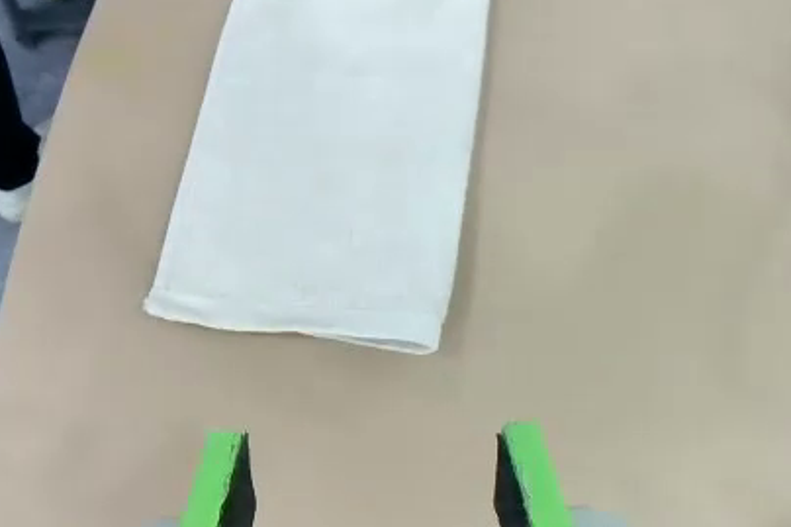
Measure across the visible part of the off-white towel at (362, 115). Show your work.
Physical size ≈ 17.8 cm
Opposite edges: (207, 93), (472, 131)
Size in pixels = √((472 - 207)² + (131 - 93)²) = 268 px
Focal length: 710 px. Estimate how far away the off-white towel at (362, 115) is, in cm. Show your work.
Distance from the camera = focal length · physical size / size in pixels = 710 · 17.8 / 268 = 47.2 cm
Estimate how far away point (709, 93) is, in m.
0.470
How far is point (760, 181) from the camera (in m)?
0.450
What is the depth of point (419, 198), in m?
0.437
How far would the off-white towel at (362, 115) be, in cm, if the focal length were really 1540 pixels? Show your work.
Distance from the camera = focal length · physical size / size in pixels = 1540 · 17.8 / 268 = 102.3 cm
